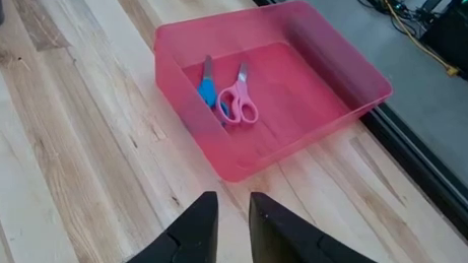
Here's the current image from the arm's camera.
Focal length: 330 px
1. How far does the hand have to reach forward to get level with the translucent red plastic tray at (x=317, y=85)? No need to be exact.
39 cm
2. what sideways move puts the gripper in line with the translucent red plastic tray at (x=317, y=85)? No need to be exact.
right by 16 cm
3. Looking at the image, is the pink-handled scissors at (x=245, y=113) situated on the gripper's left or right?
right
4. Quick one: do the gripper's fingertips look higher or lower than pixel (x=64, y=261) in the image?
higher
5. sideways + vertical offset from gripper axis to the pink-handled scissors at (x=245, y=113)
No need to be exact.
right by 4 cm, down by 5 cm
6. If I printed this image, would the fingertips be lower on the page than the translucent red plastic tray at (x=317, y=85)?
yes
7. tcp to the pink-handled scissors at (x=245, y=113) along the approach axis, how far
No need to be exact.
31 cm
